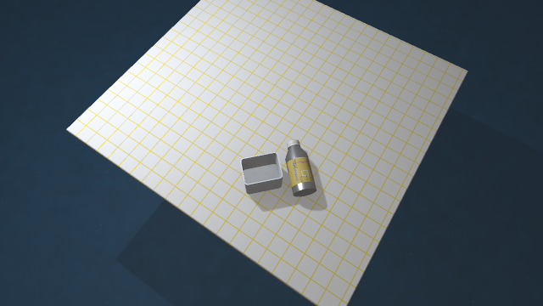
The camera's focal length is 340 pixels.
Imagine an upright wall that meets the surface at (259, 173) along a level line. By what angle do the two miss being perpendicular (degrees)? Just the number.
0
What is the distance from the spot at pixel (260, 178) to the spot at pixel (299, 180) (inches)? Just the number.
4
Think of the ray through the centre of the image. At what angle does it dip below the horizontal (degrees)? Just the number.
65
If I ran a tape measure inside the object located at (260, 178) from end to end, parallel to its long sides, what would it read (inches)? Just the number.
3
